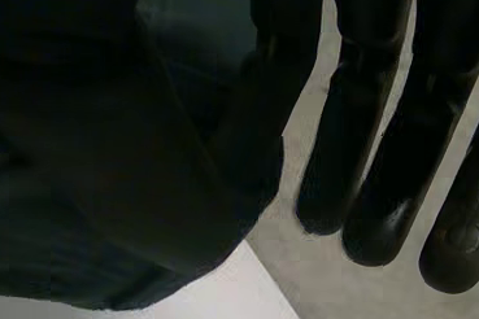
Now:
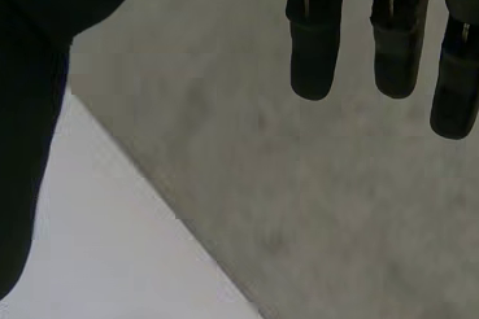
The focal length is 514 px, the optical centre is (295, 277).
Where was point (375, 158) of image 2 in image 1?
hidden
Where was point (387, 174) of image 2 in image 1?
hidden
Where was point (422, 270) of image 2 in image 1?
hidden
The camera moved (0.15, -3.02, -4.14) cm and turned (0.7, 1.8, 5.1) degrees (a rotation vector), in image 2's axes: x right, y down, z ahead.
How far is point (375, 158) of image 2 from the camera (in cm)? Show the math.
Same point in image 1: hidden, so can't triangulate
Depth by eye ≈ 56.3 cm
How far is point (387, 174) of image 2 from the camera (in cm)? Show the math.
Same point in image 1: hidden, so can't triangulate
Depth by eye ≈ 56.4 cm
